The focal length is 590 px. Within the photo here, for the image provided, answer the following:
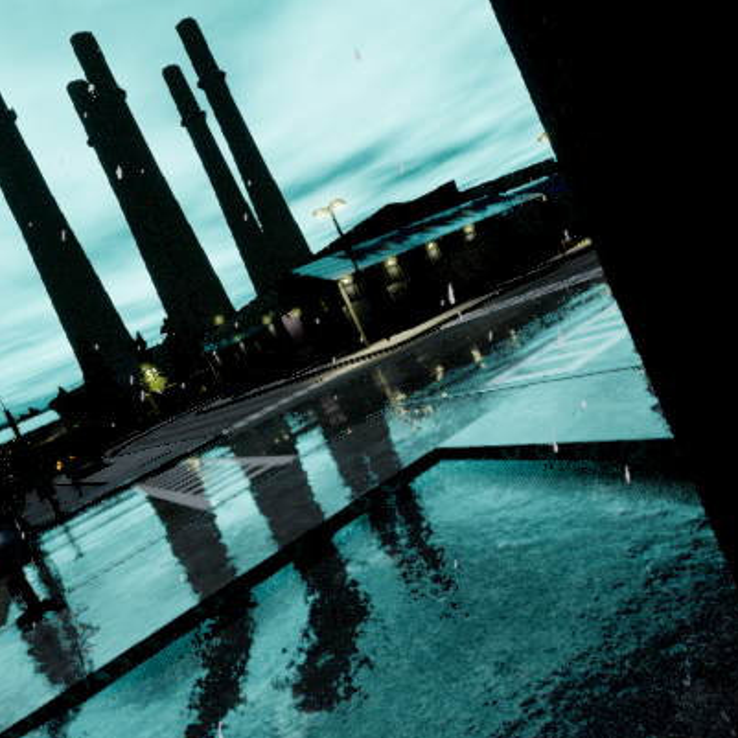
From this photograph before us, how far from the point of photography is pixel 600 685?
4061 millimetres

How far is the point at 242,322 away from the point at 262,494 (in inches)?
1949

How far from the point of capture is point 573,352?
43.8 ft

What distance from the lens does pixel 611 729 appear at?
3690 mm

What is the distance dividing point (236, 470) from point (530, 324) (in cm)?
1094

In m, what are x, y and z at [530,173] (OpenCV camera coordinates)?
(20.67, -24.99, 76.07)

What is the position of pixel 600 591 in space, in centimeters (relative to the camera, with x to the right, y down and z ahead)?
(195, 188, 504)

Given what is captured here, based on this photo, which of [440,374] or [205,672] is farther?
[440,374]

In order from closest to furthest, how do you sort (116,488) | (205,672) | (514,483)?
(205,672), (514,483), (116,488)

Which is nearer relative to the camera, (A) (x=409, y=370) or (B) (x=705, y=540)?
(B) (x=705, y=540)

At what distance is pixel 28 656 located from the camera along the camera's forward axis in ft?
27.9

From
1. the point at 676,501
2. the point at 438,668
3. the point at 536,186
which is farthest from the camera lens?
the point at 536,186

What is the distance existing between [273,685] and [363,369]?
26532 mm

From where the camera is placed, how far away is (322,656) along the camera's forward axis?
595 cm

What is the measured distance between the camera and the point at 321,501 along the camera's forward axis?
31.6 feet

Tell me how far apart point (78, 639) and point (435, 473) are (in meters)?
5.90

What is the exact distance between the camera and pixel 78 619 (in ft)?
30.2

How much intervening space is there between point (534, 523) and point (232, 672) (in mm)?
3692

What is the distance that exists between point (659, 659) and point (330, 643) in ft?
10.7

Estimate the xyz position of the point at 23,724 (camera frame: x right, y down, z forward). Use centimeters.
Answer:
(-386, 396, 646)

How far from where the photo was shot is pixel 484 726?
163 inches

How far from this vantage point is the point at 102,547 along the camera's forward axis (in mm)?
15631

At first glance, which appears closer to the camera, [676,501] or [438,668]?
[438,668]
